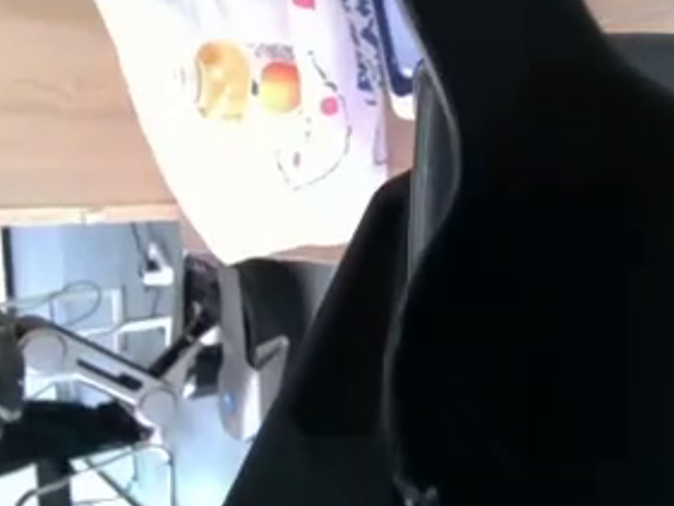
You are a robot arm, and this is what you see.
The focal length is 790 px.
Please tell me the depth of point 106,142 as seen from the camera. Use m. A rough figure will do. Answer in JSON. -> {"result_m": 1.07}
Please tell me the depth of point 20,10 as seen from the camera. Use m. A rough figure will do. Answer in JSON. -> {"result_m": 1.00}
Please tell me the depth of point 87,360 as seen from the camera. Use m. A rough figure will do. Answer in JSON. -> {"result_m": 2.18}
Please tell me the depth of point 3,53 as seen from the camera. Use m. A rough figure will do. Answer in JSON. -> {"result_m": 1.00}
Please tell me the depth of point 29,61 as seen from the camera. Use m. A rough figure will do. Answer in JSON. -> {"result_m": 1.02}
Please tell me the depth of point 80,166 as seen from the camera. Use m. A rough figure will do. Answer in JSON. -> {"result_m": 1.06}
